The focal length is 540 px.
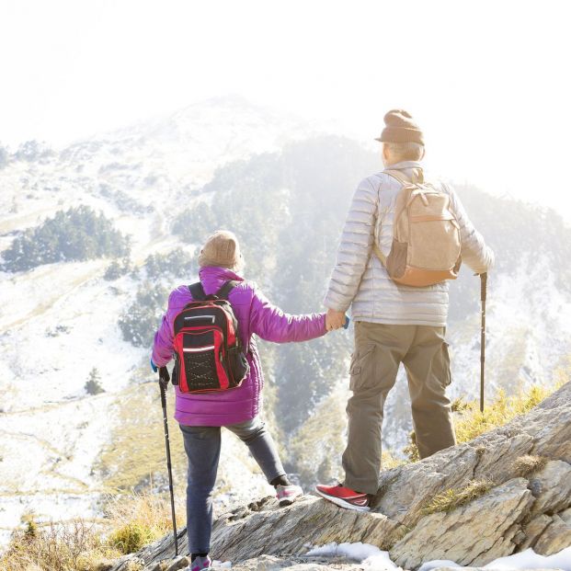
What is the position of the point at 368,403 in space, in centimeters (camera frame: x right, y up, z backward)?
(72, -102, -467)

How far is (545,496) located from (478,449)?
0.77m

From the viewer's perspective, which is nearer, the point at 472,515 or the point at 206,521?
the point at 472,515

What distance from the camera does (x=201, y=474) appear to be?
4707mm

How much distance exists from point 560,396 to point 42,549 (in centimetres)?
658

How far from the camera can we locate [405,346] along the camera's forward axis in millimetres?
4750

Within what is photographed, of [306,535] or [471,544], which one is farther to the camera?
[306,535]

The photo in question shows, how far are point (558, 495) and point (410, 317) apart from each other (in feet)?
5.63

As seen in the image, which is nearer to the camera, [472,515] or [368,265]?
[472,515]

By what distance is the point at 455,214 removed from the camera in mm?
5062

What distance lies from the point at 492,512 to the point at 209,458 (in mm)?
2330

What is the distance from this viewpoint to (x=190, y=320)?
448cm

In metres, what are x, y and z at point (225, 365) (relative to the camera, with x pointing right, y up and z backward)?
(-0.49, -0.66, -4.43)

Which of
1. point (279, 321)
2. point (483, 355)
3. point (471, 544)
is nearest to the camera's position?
point (471, 544)

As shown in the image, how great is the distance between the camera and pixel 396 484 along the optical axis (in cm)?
500

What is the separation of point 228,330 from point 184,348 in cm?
40

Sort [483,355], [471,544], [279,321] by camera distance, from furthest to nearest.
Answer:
[483,355] → [279,321] → [471,544]

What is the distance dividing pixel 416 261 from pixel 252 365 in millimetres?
1697

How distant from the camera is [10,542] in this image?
8.05m

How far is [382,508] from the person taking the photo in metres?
4.79

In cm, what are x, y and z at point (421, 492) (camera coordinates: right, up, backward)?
(118, -179, -465)

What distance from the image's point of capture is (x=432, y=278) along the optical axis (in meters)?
4.62

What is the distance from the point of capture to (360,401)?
470 cm
